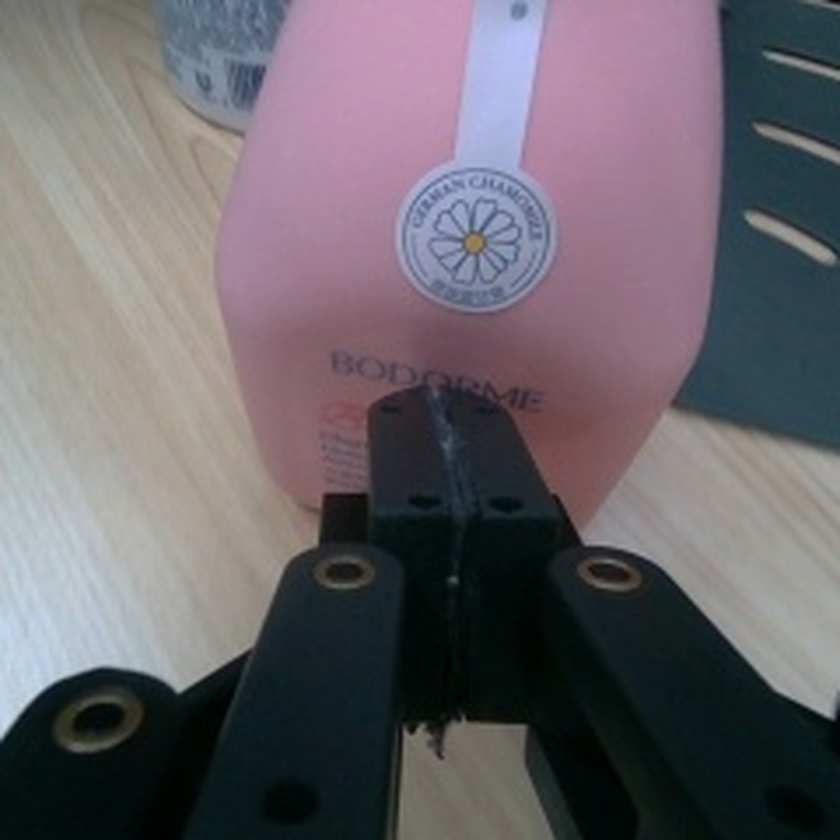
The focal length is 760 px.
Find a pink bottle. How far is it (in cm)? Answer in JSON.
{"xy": [467, 236], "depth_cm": 8.7}
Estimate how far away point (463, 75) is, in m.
0.083
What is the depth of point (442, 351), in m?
0.096
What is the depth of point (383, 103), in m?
0.085
